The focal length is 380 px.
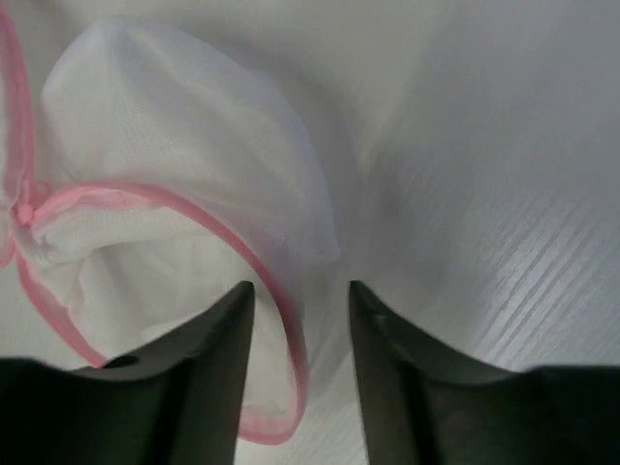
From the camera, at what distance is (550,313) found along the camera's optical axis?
0.143 m

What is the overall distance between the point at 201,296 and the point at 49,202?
0.259ft

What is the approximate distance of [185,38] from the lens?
0.485 feet

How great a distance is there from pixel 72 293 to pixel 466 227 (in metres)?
0.201

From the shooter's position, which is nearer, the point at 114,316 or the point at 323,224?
the point at 323,224

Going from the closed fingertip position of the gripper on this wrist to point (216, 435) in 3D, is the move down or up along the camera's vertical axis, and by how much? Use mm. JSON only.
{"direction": "down", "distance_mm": 22}

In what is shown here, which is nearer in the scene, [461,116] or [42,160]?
[461,116]

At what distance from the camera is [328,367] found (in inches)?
7.32

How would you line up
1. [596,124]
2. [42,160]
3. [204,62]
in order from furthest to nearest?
[42,160] > [204,62] > [596,124]

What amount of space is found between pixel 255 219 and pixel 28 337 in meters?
0.238

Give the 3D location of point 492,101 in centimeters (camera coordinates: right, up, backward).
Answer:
(6.5, 4.8, -13.3)

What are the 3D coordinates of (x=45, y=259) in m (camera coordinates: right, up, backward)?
(-0.129, -0.011, -0.183)

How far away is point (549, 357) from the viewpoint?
0.484 feet

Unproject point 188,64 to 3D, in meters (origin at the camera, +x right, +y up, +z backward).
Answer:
(-0.047, 0.066, -0.145)

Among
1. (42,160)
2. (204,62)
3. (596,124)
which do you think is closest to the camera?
(596,124)

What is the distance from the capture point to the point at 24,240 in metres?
0.179

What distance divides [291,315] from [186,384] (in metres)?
0.093

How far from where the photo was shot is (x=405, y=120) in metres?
0.145

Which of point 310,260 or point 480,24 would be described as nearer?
point 480,24

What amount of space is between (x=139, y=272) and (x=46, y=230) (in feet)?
0.150

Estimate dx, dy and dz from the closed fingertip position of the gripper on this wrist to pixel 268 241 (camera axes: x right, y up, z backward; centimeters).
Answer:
(-1.3, 1.8, -0.2)

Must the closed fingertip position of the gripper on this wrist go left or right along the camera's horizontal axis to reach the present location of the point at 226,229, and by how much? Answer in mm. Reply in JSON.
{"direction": "left", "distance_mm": 28}

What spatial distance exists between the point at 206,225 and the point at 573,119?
133 millimetres

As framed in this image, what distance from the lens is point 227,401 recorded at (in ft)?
0.295

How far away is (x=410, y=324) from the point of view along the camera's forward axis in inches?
3.90

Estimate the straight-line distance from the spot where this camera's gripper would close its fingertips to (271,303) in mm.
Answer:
21

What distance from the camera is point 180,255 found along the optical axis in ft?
0.606
